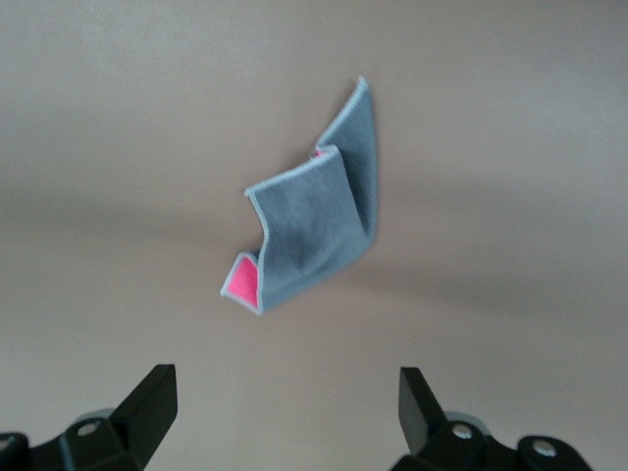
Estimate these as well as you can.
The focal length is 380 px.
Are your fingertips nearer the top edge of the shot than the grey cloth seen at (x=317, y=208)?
No.
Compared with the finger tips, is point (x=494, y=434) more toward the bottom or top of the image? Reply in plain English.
Point (x=494, y=434) is closer to the bottom edge than the finger tips.
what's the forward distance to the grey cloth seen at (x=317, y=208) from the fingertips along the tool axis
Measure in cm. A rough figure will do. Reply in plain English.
The remaining forward travel before the fingers are even with the grey cloth seen at (x=317, y=208) is 22cm.
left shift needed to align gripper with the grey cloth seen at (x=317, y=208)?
No.
